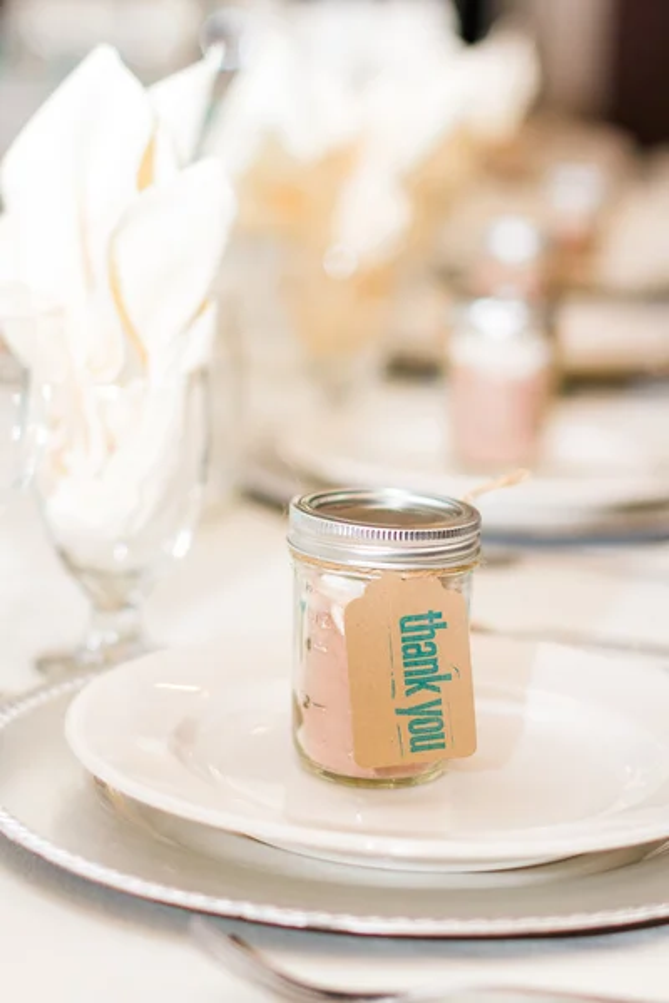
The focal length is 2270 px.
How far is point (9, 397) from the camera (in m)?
0.975
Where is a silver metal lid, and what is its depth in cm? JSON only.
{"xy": [385, 529], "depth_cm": 81.8}
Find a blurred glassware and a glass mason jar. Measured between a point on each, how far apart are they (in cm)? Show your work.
Blurred glassware: at (121, 495), depth ≈ 101.1 cm
Glass mason jar: at (363, 627), depth ≈ 82.1 cm
Difference in the image plane ≈ 11.6 cm
Depth difference = 101.1 − 82.1 = 19.0 cm
Total distance = √(difference in the image plane² + depth difference²) = √(11.6² + 19.0²) = 22.3 cm
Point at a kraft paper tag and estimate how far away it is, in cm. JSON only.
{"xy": [410, 672], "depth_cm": 82.6}
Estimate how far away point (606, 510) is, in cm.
130.5
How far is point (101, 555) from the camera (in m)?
1.032
